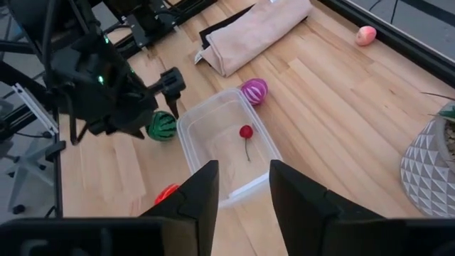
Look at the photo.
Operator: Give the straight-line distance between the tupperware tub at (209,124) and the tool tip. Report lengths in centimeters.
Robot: around 31.3 cm
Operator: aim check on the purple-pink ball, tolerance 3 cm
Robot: no
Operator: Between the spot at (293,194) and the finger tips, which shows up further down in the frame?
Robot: the spot at (293,194)
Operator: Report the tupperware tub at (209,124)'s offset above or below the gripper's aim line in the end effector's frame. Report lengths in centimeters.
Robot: 8.2 cm down
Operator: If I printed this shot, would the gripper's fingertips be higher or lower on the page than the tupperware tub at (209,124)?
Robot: lower
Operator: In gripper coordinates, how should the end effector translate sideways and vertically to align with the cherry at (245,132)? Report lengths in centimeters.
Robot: 2.3 cm right / 9.3 cm down
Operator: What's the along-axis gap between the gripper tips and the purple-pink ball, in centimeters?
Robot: around 31.8 cm
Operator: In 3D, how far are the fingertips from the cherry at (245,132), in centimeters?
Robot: around 30.3 cm
